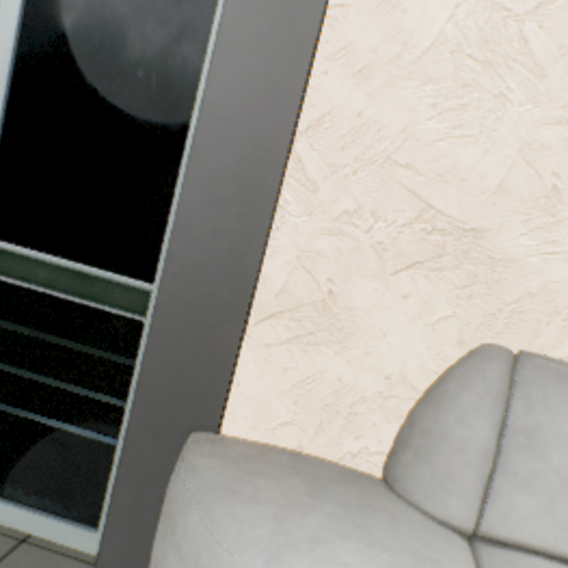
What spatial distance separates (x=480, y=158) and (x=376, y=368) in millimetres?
687

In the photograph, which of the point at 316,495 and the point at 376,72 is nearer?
the point at 316,495

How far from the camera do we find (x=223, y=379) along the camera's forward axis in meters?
2.15

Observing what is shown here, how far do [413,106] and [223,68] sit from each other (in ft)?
1.86

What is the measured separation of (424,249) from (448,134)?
33 cm

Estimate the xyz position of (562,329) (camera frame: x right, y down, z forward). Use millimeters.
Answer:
(817, 135, 1998)

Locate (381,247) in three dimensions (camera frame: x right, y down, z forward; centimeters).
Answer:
(29, -11, 206)

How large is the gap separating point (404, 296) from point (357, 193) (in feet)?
1.12

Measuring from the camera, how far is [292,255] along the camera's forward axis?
6.93 feet

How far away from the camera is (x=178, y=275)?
2.15m

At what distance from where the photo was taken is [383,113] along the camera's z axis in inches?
79.9

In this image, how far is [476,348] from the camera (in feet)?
6.44

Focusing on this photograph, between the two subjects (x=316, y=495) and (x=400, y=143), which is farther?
(x=400, y=143)

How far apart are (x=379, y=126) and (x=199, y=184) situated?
56cm

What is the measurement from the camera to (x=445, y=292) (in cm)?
204

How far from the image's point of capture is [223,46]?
2.06 meters

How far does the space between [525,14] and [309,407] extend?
1.30 m

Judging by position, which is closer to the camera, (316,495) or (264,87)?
(316,495)

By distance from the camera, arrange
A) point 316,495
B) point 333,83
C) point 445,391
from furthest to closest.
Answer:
1. point 333,83
2. point 445,391
3. point 316,495

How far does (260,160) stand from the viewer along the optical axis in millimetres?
2072

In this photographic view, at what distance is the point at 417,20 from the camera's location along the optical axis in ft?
6.54

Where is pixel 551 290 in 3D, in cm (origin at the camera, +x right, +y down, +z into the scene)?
(78, 2, 199)

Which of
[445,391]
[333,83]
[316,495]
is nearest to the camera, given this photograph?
[316,495]
